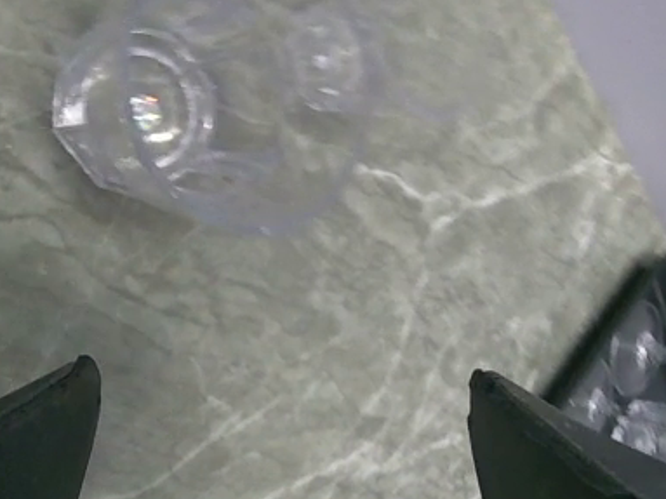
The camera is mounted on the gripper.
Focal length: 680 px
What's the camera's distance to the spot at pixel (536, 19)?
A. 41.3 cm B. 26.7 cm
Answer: A. 41.3 cm
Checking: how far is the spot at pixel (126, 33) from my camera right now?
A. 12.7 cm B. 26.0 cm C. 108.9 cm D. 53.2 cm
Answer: B. 26.0 cm
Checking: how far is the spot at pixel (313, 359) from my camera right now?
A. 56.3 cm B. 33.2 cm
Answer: B. 33.2 cm
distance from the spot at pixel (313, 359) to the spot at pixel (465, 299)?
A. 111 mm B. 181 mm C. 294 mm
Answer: A. 111 mm
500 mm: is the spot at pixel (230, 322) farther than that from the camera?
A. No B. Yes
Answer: A. No
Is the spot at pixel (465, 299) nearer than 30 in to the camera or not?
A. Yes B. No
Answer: A. Yes
